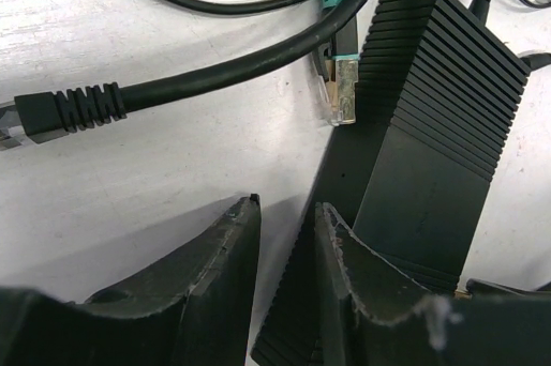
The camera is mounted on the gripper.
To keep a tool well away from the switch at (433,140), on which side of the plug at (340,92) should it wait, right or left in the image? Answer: Left.
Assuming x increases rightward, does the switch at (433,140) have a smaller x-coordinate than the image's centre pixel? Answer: No.
